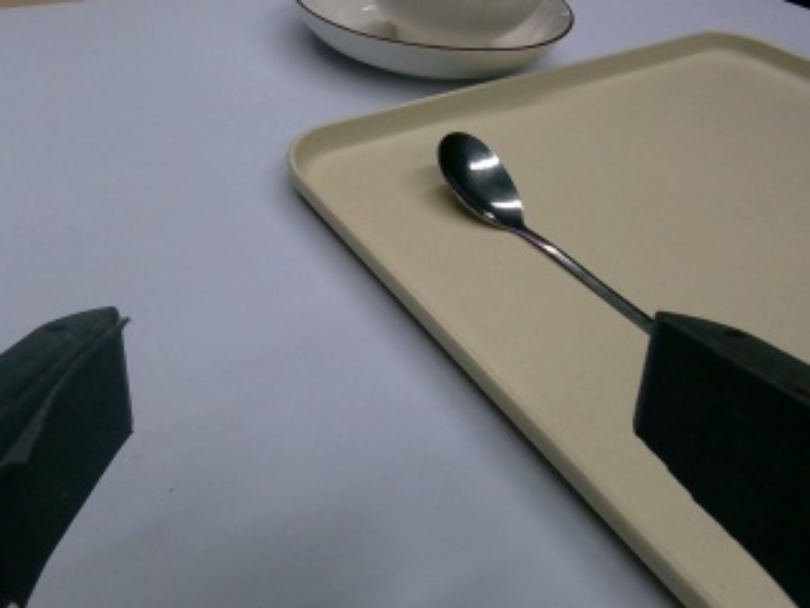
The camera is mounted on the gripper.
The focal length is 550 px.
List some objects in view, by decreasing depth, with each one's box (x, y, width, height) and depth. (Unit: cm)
- white saucer: [296, 0, 279, 79], 30.8 cm
- metal spoon: [438, 132, 215, 202], 24.4 cm

